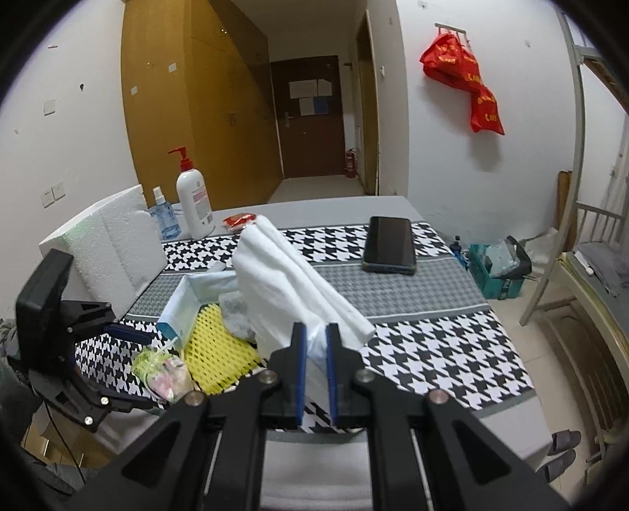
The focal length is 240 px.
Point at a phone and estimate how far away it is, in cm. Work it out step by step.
Position in the image: (389, 247)
Edges: (365, 243), (414, 246)
Size in pixels = sqrt((414 - 365)**2 + (246 - 243)**2) = 49 px
Physical size ~ 7.5 cm
Distance from the camera = focal length * physical size / size in pixels = 240 * 7.5 / 49 = 36.7 cm
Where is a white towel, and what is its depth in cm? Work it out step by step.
Position in the image: (282, 290)
Edges: (256, 334), (318, 273)
Size in pixels = sqrt((318 - 256)**2 + (334 - 273)**2) = 87 px
Physical size ~ 5.5 cm
Distance from the camera = focal length * physical size / size in pixels = 240 * 5.5 / 87 = 15.2 cm
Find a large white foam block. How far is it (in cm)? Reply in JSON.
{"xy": [112, 240], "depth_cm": 25.8}
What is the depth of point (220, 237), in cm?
46.1
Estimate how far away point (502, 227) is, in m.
1.289
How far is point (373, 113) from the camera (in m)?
2.208
